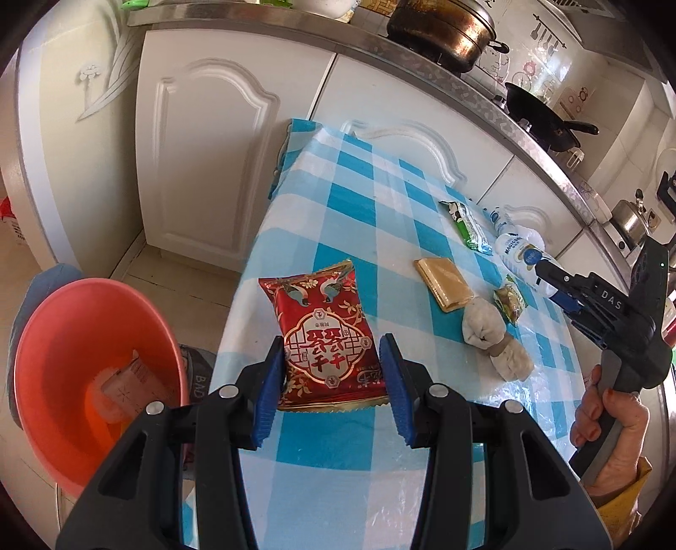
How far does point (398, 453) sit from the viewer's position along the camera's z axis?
131 mm

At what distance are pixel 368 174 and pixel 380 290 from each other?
204 millimetres

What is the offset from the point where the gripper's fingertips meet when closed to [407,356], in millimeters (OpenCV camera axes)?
(55, 25, 51)

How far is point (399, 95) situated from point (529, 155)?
0.298 m

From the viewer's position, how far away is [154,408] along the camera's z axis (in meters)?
0.062

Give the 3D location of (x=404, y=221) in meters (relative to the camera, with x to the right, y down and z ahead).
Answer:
(0.086, -0.067, 0.303)

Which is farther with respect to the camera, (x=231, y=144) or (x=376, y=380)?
(x=231, y=144)

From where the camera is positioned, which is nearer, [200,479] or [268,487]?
[200,479]

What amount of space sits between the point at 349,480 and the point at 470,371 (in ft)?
0.474

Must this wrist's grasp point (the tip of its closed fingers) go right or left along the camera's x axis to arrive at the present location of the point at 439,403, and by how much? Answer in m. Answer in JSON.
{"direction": "right", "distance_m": 0.033}

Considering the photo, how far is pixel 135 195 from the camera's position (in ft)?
2.002

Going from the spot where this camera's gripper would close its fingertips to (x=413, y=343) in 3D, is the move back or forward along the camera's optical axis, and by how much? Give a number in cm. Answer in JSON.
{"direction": "forward", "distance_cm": 6.1}

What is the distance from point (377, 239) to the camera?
255mm

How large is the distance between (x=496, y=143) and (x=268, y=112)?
0.454 meters

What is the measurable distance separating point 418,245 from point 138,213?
2.826 feet

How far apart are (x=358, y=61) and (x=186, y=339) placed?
80.1 centimetres

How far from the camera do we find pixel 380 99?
0.375 m

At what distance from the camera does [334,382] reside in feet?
0.331

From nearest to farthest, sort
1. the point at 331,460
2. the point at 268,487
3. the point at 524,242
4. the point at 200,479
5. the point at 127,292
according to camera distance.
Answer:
the point at 200,479 → the point at 268,487 → the point at 331,460 → the point at 127,292 → the point at 524,242

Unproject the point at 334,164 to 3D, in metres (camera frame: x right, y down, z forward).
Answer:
(0.001, -0.150, 0.326)

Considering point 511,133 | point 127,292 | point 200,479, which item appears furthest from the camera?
point 511,133

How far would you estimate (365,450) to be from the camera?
0.417 feet

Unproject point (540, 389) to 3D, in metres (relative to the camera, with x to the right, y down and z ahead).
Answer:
(0.259, 0.142, 0.224)

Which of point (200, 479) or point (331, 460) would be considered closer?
point (200, 479)

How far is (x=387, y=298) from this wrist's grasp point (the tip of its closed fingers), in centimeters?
9.2

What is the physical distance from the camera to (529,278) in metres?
0.210

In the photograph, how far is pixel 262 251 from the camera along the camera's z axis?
19.3cm
